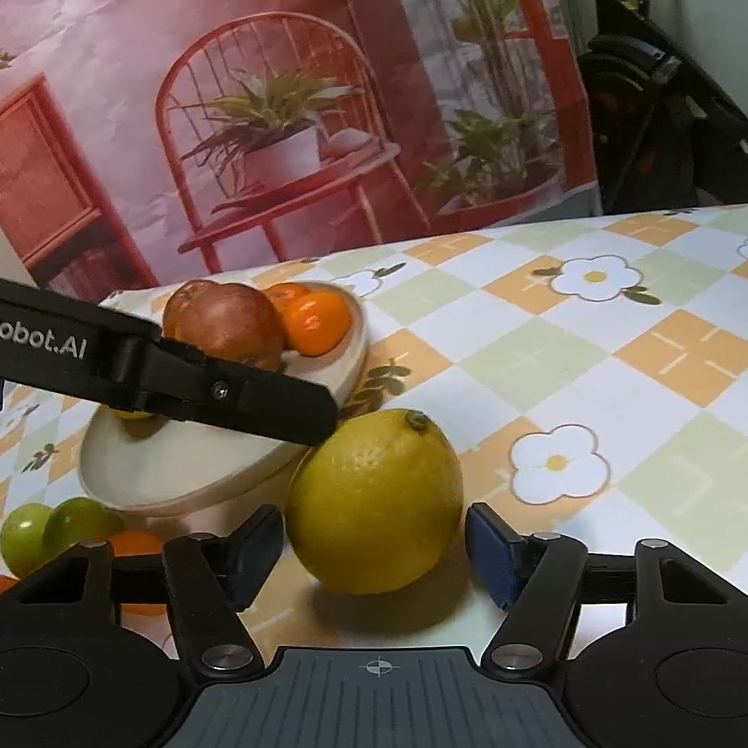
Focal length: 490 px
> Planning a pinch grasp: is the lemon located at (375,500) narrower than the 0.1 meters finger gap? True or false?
True.
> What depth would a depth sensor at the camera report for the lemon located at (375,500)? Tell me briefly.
Looks like 0.127 meters.
